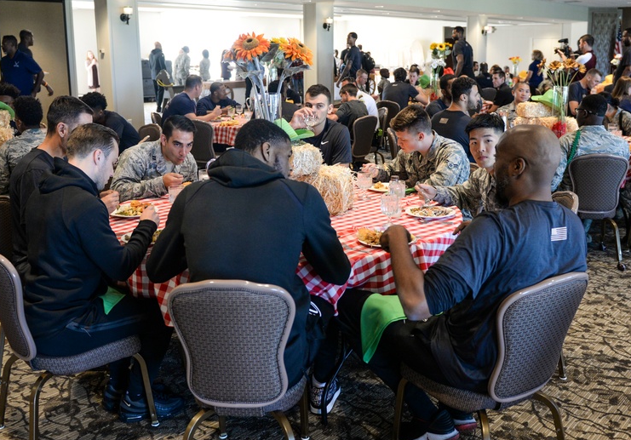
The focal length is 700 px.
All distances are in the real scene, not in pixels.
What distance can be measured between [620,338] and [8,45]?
28.5 ft

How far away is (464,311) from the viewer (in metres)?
2.26

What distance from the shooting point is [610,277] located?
4941mm

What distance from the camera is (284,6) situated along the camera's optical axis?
17.6 metres

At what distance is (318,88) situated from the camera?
5588 mm

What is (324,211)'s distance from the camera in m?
2.40

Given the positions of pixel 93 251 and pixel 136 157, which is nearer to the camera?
pixel 93 251

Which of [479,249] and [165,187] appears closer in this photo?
[479,249]

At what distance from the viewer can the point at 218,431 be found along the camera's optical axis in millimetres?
2934

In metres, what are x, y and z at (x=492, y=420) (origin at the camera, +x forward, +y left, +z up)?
(3.01, -0.76, -0.87)

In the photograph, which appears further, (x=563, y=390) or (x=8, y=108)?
(x=8, y=108)

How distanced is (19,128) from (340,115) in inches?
166

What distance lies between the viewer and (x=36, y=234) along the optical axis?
254 cm

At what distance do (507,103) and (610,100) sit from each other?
348 cm

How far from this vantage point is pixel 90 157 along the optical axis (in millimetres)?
2748

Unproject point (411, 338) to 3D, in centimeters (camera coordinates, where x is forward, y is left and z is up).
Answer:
(250, -34, -42)

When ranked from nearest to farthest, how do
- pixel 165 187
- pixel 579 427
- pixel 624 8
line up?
pixel 579 427
pixel 165 187
pixel 624 8

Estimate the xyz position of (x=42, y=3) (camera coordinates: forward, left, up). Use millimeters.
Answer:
(13012, 5122, 4052)

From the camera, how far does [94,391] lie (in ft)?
10.8

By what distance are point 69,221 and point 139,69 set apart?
32.2 ft

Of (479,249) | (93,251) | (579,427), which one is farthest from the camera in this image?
(579,427)

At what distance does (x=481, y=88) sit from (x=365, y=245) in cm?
988

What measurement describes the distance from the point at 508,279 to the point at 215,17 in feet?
56.8
